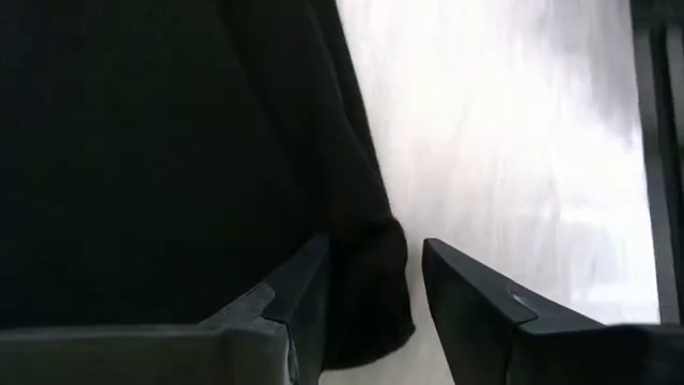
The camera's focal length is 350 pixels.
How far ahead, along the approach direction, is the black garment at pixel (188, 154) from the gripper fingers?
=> 1.2 cm.
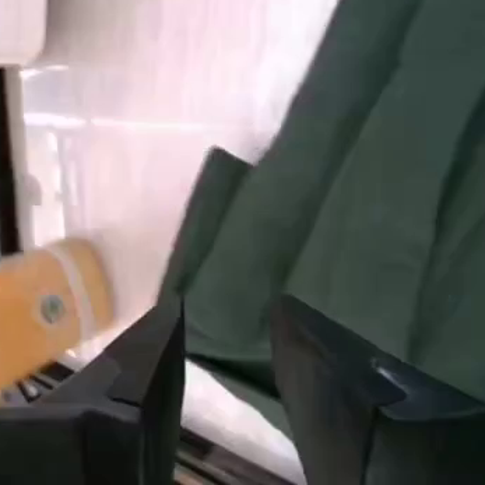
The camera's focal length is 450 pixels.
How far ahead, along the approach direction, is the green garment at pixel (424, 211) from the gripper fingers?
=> 8.7 cm.
